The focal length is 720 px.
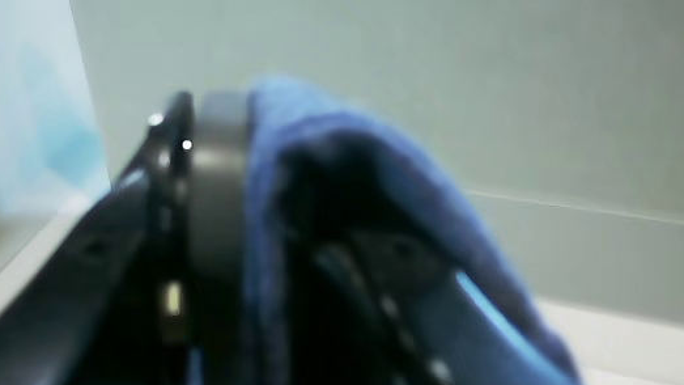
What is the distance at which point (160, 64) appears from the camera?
1.681 feet

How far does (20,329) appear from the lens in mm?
72

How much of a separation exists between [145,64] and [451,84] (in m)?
0.221

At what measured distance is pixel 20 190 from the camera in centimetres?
61.3

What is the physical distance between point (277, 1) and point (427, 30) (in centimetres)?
9.8

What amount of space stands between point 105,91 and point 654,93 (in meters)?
0.381

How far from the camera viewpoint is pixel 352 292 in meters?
0.086

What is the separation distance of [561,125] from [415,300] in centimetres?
40.9

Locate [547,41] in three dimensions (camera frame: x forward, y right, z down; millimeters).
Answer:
(434, 120, -90)

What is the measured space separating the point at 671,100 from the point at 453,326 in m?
0.410

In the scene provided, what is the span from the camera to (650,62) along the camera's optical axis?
1.401ft

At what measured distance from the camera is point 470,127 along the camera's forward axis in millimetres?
482

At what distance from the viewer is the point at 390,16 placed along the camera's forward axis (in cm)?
44.9

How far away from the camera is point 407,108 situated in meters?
0.484

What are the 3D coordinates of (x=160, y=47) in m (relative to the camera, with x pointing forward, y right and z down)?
(0.505, -0.131, -0.104)

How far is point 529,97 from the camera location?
459mm

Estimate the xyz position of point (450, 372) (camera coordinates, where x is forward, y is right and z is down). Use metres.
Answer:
(0.070, 0.010, 0.017)

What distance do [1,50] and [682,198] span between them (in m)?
0.508
